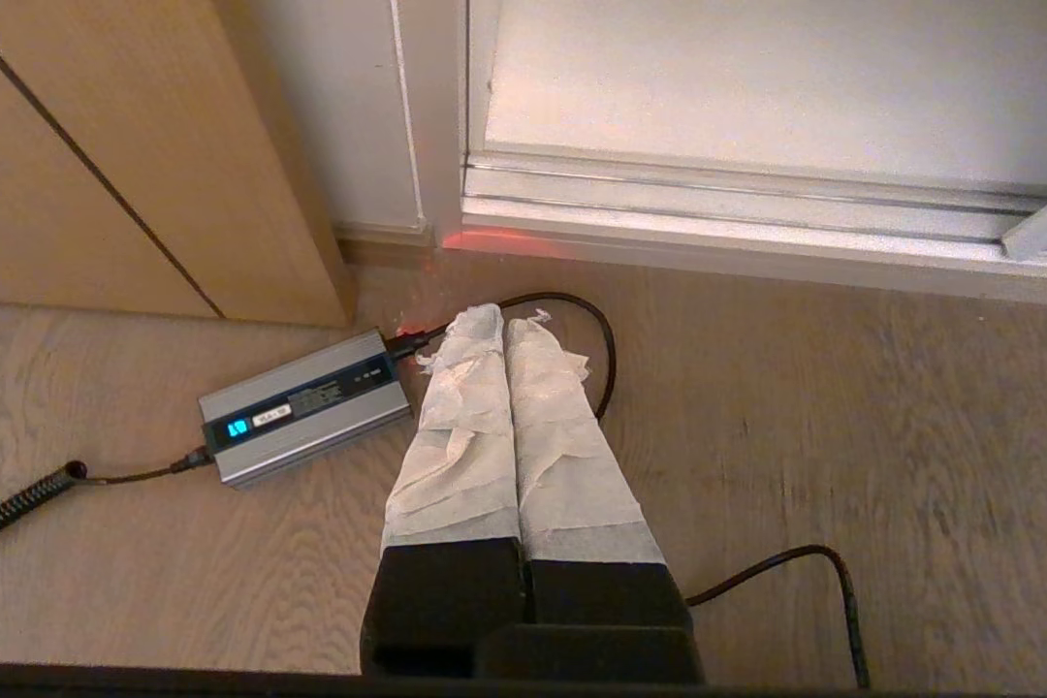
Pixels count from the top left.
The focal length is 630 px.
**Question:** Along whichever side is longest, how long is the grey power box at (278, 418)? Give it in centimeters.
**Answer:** That's around 22.2 cm.

